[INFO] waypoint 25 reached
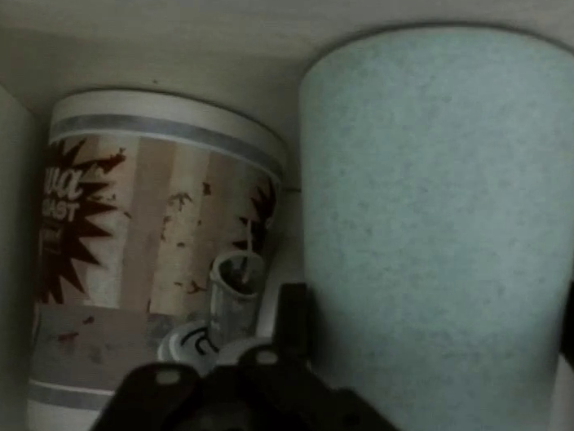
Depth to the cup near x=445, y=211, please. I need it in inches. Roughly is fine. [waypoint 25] about 5 inches
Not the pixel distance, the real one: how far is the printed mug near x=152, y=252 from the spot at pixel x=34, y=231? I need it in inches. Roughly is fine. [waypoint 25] about 3 inches
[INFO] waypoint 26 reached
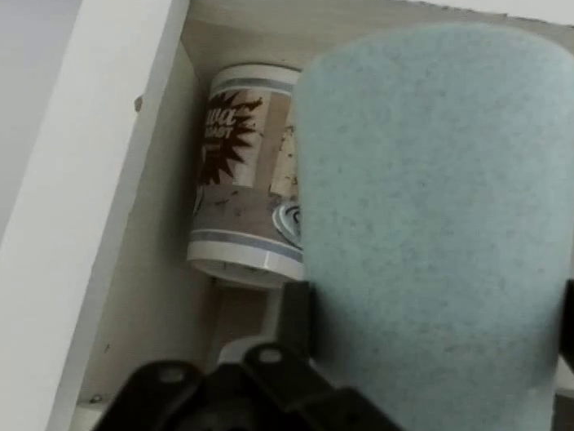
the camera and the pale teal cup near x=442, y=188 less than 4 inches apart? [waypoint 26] no
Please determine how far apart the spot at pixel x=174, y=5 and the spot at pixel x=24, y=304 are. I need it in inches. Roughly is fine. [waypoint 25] about 6 inches
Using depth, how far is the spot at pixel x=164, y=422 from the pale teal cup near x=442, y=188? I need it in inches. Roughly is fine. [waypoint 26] about 3 inches
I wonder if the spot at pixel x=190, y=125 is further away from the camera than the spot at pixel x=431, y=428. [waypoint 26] yes
